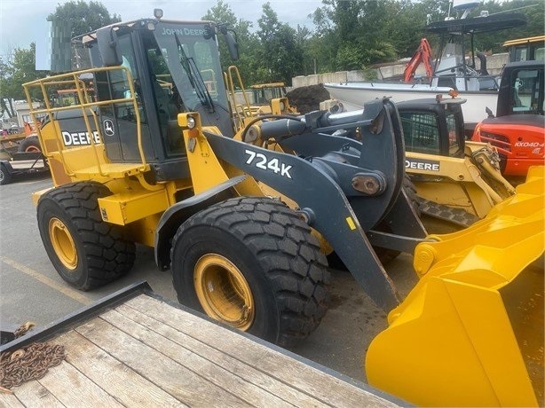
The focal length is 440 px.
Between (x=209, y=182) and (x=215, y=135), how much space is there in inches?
15.8

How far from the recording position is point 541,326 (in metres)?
2.30

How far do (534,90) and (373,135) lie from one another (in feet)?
17.8

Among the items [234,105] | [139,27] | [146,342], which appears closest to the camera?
[146,342]

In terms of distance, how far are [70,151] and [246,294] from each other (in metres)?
3.30

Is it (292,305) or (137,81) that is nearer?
(292,305)

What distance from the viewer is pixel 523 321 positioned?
7.63 feet

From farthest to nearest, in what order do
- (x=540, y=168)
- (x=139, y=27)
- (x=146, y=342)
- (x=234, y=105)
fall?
(x=234, y=105) > (x=139, y=27) > (x=540, y=168) > (x=146, y=342)

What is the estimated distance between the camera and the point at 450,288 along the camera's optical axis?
72.7 inches

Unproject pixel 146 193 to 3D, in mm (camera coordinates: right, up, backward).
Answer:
(-1237, 101, -4332)

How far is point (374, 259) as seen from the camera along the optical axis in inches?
112

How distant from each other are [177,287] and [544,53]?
10.6 metres

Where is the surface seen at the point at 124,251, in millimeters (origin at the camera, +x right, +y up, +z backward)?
(-1573, -506, -4684)

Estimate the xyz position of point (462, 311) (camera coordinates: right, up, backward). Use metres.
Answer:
(0.78, -0.45, -1.82)

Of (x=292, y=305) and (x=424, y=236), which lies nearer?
(x=292, y=305)

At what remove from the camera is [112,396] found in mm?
2061

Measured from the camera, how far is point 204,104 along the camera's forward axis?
14.0 feet

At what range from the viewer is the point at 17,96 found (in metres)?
42.1

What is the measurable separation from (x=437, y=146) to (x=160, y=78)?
10.8 ft

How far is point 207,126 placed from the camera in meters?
4.05

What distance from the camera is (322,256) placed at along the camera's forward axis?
114 inches

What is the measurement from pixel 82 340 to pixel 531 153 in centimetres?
585

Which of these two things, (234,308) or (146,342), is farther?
(234,308)
